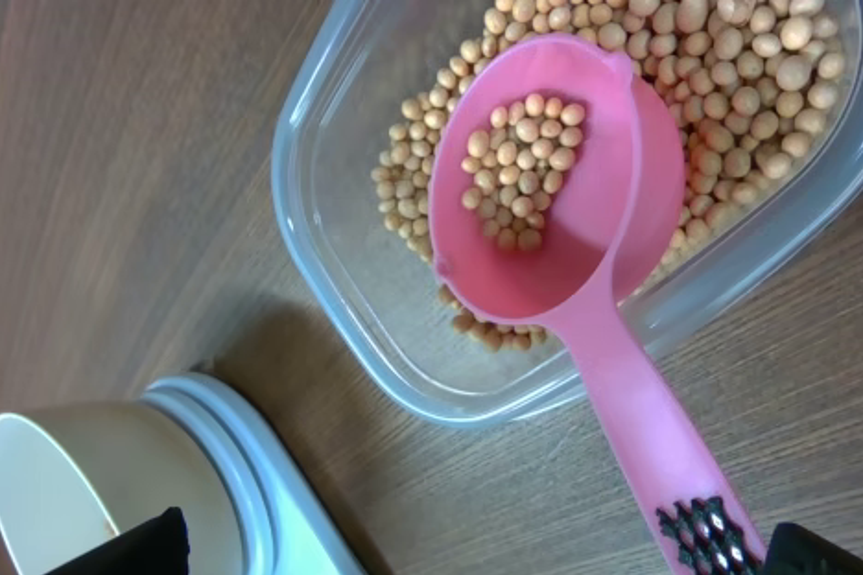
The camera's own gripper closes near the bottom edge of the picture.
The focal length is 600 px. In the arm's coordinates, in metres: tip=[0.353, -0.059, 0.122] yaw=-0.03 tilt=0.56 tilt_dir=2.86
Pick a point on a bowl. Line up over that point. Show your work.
Bowl: pixel (386, 39)
Going straight down, the gripper lands at: (593, 428)
Offset right in the image ≈ -0.077 m
Offset up in the image ≈ 0.091 m
Image right, in the arm's axes = (cos(yaw), sin(yaw)) = (cos(-0.03), sin(-0.03)) = (1.000, -0.030)
Image up, in the arm's axes = (-sin(yaw), cos(yaw)) = (0.030, 1.000)
Move = offset right × image right + offset up × image up = -0.077 × (1.000, -0.030) + 0.091 × (0.030, 1.000) = (-0.074, 0.093) m
Target = tip + move = (0.353, -0.059) + (-0.074, 0.093) = (0.279, 0.034) m
Distance to move = √((-0.074)² + 0.093²) = 0.119 m
Lined up to begin with (within 0.02 m)? 0.119 ≥ 0.02, so no
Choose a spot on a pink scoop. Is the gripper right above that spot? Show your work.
Pink scoop: pixel (493, 284)
Going straight down, the gripper lands at: (593, 428)
Offset right in the image ≈ -0.046 m
Offset up in the image ≈ 0.023 m
Image right, in the arm's axes = (cos(yaw), sin(yaw)) = (cos(-0.03), sin(-0.03)) = (1.000, -0.030)
Image up, in the arm's axes = (-sin(yaw), cos(yaw)) = (0.030, 1.000)
Move = offset right × image right + offset up × image up = -0.046 × (1.000, -0.030) + 0.023 × (0.030, 1.000) = (-0.045, 0.024) m
Target = tip + move = (0.353, -0.059) + (-0.045, 0.024) = (0.308, -0.035) m
Distance to move = √((-0.045)² + 0.024²) = 0.051 m
Lined up (within 0.02 m)? 0.051 ≥ 0.02, so no
